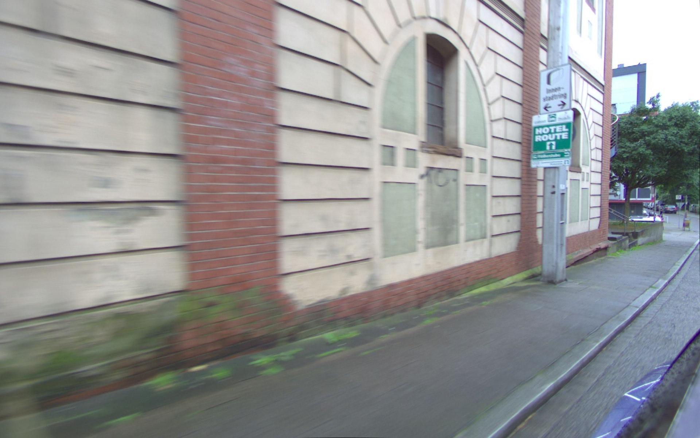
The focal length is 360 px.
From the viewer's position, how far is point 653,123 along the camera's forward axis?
20.6m

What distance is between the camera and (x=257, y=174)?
3.38 meters

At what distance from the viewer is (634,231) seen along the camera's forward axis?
18483mm

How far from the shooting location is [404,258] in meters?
5.00

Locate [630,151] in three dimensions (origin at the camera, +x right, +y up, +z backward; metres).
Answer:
(16.57, 3.54, -21.04)

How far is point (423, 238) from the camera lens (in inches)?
208

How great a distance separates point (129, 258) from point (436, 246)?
4150 millimetres

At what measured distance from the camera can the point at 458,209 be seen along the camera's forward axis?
5927 millimetres

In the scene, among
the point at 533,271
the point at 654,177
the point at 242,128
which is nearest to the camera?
the point at 242,128

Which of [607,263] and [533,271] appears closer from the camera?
[533,271]

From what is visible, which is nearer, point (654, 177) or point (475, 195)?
point (475, 195)

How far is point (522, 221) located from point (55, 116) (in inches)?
307

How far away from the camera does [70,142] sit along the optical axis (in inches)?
96.8

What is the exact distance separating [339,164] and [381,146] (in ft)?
2.60

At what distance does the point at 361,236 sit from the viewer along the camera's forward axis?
4.37 metres

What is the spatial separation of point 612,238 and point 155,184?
17683 mm

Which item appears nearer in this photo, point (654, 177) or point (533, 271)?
point (533, 271)

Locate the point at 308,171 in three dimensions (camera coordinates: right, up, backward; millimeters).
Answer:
(-390, 437, -3798)

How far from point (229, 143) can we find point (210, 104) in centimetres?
34

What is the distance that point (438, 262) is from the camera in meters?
5.58

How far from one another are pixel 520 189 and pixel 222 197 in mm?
6548

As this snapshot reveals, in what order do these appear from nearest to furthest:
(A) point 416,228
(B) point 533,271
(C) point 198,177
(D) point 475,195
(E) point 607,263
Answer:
(C) point 198,177
(A) point 416,228
(D) point 475,195
(B) point 533,271
(E) point 607,263

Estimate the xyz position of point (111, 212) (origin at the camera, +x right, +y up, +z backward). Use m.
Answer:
(-1.71, 0.02, -2.64)
